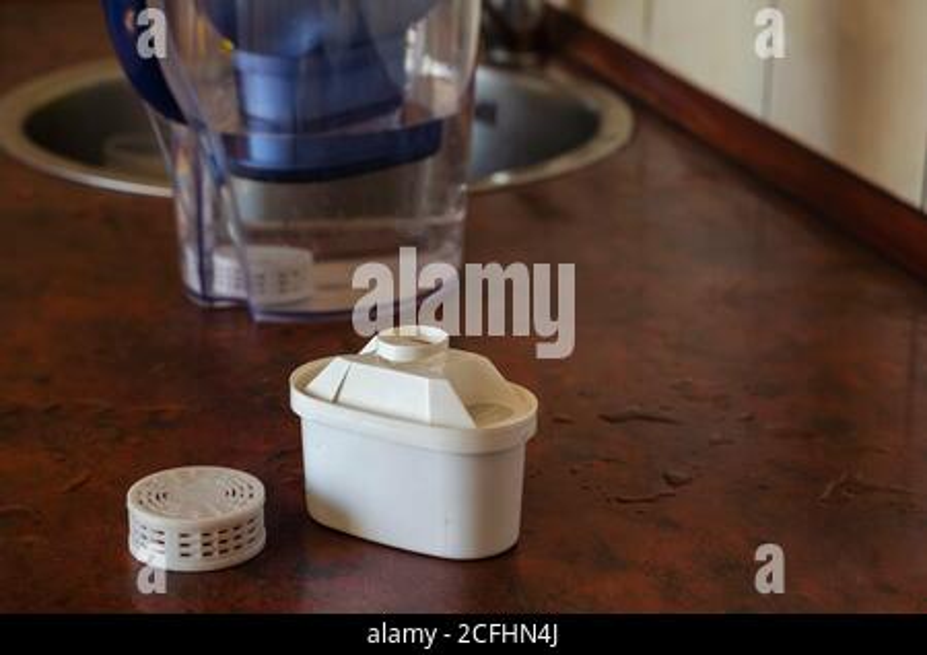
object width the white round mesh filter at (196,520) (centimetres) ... 5.2
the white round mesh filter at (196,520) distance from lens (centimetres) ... 102.8
